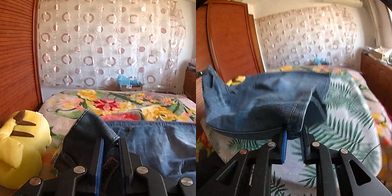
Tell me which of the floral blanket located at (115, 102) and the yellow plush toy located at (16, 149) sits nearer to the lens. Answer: The yellow plush toy is in front.
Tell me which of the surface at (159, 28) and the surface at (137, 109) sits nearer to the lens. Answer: The surface at (137, 109) is in front.
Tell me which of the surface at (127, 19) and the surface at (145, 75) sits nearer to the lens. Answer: The surface at (127, 19) is in front.
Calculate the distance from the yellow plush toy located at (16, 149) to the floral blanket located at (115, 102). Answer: About 2.9 feet, straight-line.
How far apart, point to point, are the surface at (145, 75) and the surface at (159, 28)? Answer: It comes to 2.4 feet.
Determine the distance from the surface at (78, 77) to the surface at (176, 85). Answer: Straight line: 4.9 feet.
